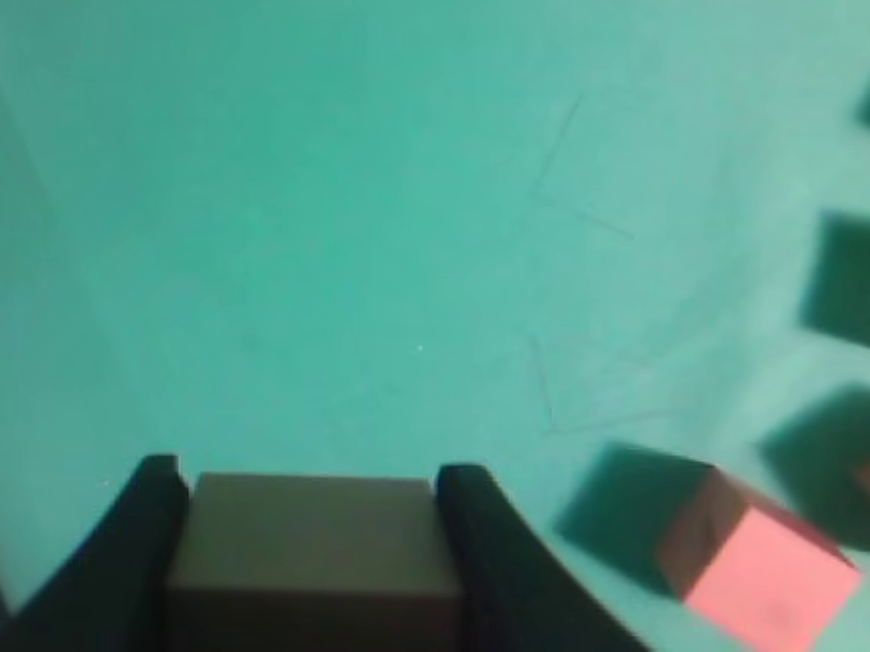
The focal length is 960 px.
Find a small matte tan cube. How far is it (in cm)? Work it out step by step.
Location: (315, 588)
Edges: (169, 614), (460, 614)
Span in pixels = 460 - 169 = 291 px
True span ≈ 2.7 cm
Depth = focal length × true span / span in pixels = 960 × 2.7 / 291 = 8.9 cm
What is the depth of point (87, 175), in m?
0.265
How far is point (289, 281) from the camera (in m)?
0.261
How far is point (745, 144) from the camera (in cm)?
24.4
